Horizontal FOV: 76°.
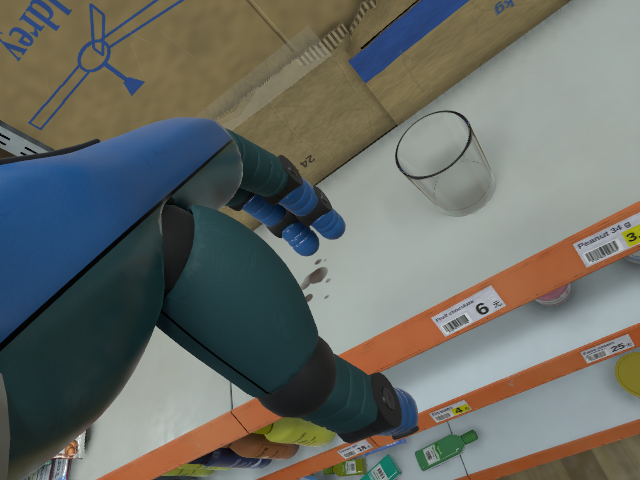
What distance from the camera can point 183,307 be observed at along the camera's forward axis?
82 millimetres

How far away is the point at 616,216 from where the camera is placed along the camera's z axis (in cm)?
36.3

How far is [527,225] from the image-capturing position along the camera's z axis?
40.9 cm

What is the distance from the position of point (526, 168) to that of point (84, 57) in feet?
1.60

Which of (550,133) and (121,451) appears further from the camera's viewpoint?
(121,451)

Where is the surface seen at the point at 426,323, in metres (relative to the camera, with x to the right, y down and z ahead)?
(0.114, 0.090, 0.438)

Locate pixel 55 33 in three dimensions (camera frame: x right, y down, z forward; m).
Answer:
(-0.269, -0.210, 0.416)

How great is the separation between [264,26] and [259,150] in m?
0.36

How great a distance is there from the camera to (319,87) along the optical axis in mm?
515

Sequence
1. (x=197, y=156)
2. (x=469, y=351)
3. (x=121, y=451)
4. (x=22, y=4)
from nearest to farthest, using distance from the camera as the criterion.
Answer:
(x=197, y=156), (x=22, y=4), (x=121, y=451), (x=469, y=351)

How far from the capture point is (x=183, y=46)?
0.45 m

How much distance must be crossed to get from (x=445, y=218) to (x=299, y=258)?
0.22m

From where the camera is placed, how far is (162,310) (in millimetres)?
83

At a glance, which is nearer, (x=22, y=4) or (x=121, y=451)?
(x=22, y=4)

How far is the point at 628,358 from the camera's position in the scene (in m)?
0.91

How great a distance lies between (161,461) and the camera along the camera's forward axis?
0.61 m

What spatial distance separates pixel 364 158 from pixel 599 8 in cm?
31.9

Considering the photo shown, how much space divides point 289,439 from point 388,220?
0.47 meters

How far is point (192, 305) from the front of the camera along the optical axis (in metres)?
0.08

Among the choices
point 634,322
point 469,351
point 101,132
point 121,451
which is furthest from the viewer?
point 469,351

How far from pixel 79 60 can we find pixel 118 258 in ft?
1.57

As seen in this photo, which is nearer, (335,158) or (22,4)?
(22,4)

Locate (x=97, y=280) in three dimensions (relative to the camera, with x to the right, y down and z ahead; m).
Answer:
(-0.033, 0.006, 0.061)
